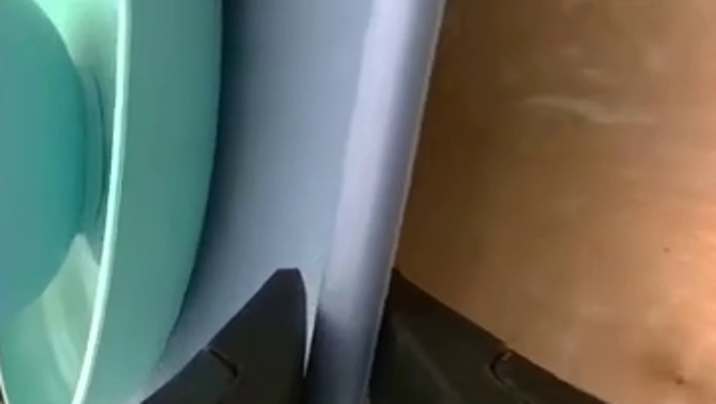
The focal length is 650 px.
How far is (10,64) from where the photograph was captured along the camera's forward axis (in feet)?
0.554

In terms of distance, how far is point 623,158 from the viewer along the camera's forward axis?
0.080m

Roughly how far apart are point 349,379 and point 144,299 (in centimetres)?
6.8

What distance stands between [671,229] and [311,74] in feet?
0.241

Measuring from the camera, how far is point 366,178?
0.261ft

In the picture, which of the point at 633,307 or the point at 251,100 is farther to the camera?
the point at 251,100

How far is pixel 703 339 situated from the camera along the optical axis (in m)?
0.072

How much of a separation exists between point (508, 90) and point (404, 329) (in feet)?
0.116

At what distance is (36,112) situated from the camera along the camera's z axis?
176 millimetres

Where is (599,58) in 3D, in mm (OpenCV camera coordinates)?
(29, -17, 82)

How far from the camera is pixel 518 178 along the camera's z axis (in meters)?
0.090

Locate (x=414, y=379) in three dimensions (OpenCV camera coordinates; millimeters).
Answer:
(6, 21, 78)

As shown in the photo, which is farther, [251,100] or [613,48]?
[251,100]

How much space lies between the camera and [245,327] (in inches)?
3.12

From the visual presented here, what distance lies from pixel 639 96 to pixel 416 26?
1.07 inches

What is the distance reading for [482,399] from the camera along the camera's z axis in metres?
0.066

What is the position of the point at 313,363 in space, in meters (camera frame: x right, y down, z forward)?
(-0.006, 0.021, 0.085)

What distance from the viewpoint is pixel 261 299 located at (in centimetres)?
8.9

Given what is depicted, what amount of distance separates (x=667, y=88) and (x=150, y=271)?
0.101 m
